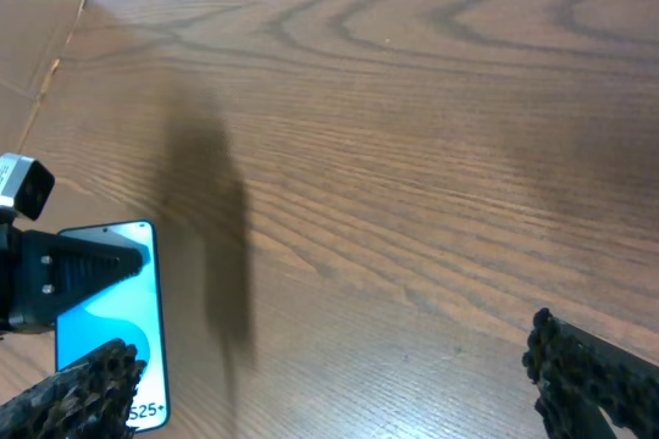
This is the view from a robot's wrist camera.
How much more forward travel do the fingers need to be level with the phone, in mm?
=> 166 millimeters.
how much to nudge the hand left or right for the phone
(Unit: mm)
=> Left by 149 millimeters.
